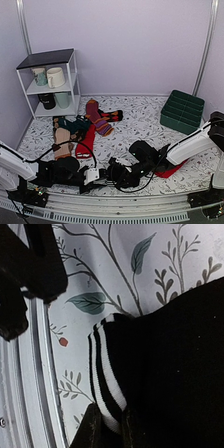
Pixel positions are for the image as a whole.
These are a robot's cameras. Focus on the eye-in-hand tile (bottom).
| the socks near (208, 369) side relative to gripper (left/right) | right |
